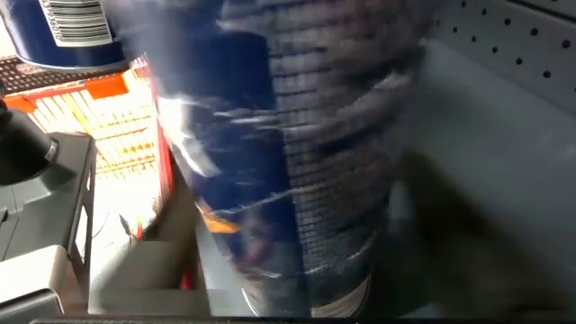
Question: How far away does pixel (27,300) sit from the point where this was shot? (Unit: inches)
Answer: Around 11.7 inches.

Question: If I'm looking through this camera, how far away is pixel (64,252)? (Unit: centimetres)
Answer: Around 32.9 centimetres.

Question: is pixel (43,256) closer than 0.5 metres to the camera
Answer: Yep.

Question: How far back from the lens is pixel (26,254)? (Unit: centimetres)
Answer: Around 32.4 centimetres.

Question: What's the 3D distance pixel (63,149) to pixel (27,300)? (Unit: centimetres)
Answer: Around 21.1 centimetres.

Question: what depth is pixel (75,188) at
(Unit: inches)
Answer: Around 15.5 inches.

